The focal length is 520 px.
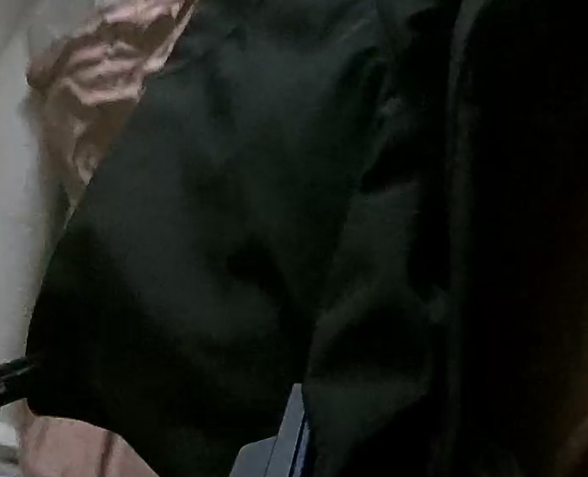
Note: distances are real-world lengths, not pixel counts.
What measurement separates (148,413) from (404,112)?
13.2 cm

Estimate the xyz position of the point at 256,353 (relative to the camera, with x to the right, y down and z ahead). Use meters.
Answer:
(-0.011, 0.034, 0.152)

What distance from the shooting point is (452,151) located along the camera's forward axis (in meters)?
0.11

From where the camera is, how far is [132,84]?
37.67 inches

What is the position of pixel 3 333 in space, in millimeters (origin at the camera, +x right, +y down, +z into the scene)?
(-618, 186, 973)

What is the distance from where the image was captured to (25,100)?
3.882 ft

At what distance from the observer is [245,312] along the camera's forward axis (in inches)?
6.22

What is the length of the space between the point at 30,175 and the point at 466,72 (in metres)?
1.21

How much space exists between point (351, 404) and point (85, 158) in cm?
110.8

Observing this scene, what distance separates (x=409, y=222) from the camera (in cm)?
10.5

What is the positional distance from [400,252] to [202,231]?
0.09 meters

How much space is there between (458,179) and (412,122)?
1.8cm

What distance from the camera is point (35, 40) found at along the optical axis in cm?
125.9

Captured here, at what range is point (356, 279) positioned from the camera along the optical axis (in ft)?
0.35

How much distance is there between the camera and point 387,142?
11.4 centimetres

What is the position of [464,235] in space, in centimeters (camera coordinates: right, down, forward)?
(3.4, -0.1, 10.2)

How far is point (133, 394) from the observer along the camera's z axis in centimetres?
17.9

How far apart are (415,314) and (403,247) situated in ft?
0.04
